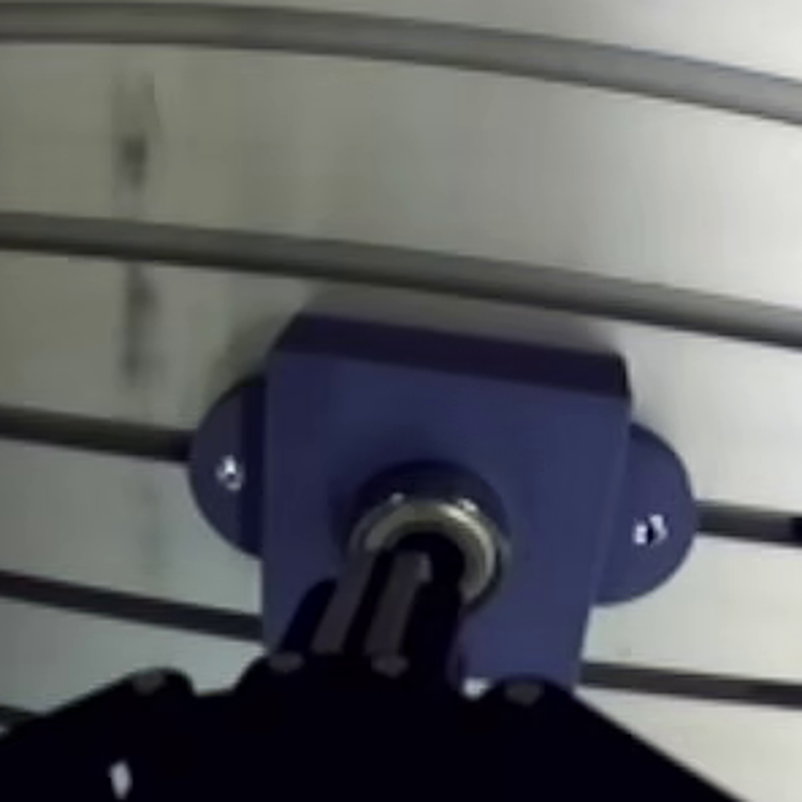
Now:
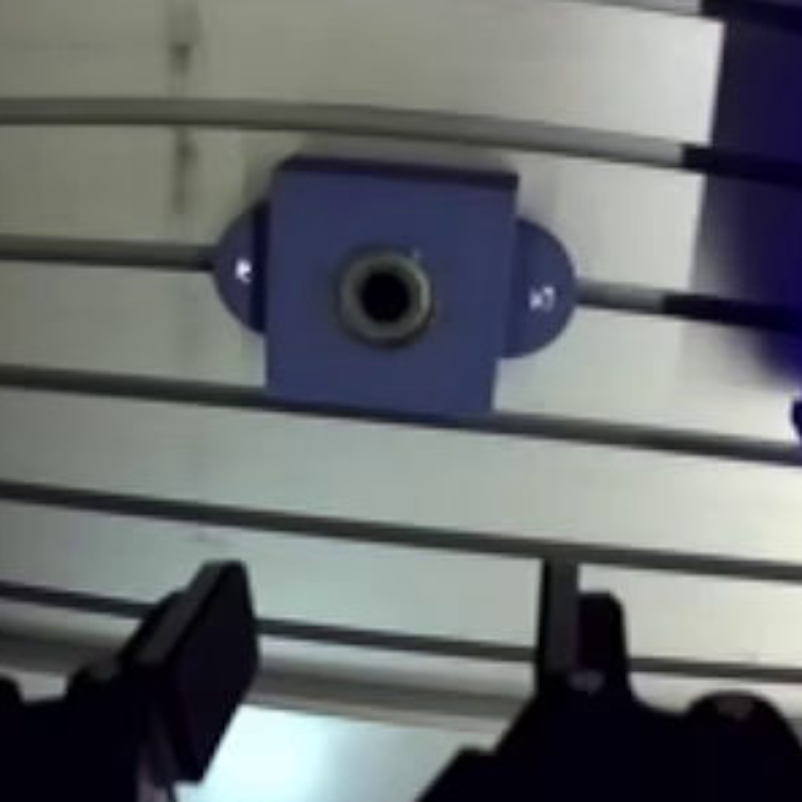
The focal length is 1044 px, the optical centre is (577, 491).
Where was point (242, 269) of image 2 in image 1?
[226, 470]
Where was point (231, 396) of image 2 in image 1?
[214, 623]
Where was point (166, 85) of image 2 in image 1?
[115, 200]
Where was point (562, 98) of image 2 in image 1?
[685, 250]
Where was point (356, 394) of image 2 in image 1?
hidden
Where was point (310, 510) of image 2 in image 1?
hidden
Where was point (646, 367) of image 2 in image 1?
[769, 608]
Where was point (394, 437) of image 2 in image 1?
hidden
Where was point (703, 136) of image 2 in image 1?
out of view
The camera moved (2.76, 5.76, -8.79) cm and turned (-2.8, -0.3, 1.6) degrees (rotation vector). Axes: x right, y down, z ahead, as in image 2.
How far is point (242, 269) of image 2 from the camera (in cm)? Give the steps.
In image 1: (226, 470)
Lens distortion: too large to triangulate
Estimated depth ≈ 32.0 cm
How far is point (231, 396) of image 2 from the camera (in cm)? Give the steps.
In image 1: (214, 623)
Lens distortion: too large to triangulate
Estimated depth ≈ 35.7 cm
